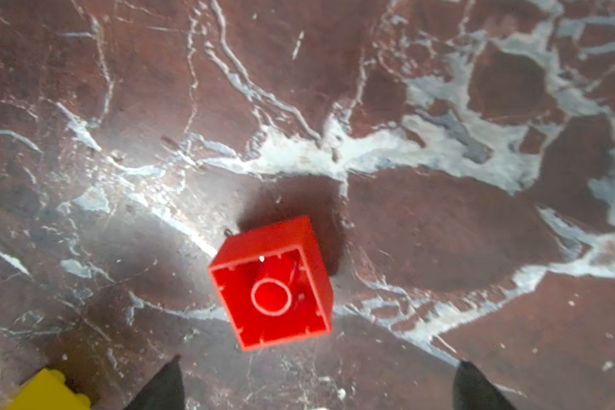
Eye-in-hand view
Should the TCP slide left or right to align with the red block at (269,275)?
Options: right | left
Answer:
left
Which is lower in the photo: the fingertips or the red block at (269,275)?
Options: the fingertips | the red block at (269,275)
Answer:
the fingertips
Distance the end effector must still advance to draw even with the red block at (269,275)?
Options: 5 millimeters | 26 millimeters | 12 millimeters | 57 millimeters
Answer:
26 millimeters
